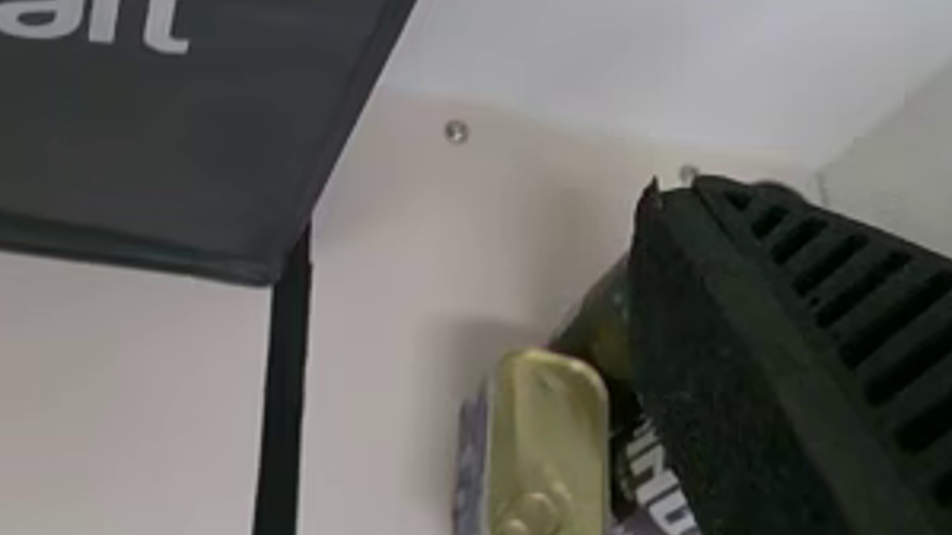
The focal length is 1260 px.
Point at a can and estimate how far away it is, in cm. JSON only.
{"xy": [530, 517], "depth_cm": 52.8}
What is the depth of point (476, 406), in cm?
57.5
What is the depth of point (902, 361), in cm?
8.5
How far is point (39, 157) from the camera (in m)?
0.511
